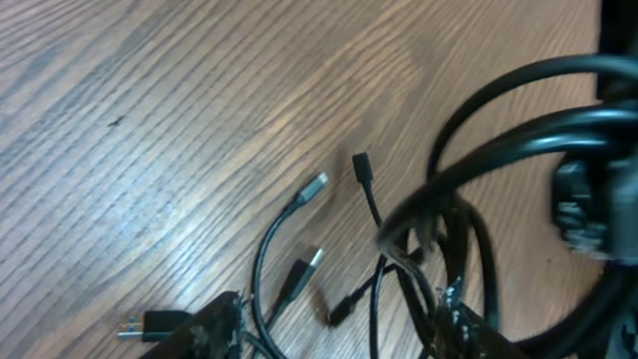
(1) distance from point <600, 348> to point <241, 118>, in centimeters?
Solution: 38.5
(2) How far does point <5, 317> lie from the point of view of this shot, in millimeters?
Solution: 212
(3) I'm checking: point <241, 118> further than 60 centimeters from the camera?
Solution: No.
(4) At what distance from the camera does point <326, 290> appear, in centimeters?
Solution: 28.3
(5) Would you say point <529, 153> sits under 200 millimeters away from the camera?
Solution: Yes.
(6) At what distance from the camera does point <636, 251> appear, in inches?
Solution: 3.0
